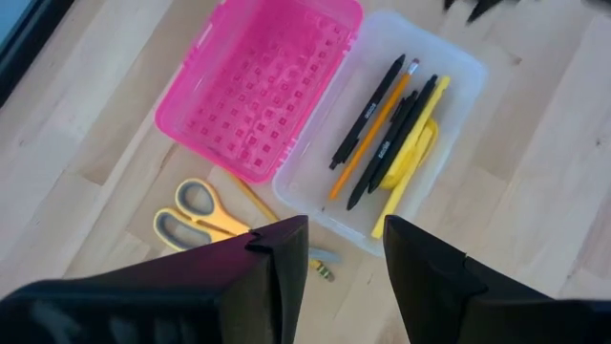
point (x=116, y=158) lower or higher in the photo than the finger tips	Higher.
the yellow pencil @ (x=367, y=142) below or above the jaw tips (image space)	Above.
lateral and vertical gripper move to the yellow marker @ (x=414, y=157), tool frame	4.0 in right, 1.5 in down.
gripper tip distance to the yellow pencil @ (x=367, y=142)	9.0 in.
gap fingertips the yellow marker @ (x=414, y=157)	9.5 in.
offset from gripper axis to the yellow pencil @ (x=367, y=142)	2.0 in right, 0.9 in down.
